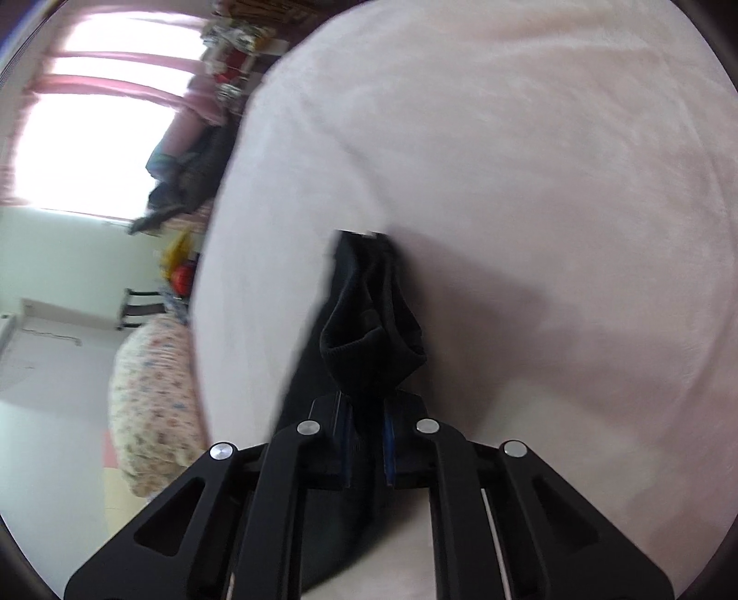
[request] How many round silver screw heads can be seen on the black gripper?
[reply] There are four round silver screw heads.
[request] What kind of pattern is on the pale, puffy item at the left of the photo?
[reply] A floral pattern
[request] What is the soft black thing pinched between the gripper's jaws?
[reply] A piece of black fabric
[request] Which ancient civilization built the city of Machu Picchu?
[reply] The Inca civilization built Machu Picchu.
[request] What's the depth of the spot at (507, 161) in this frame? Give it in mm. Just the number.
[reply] 155
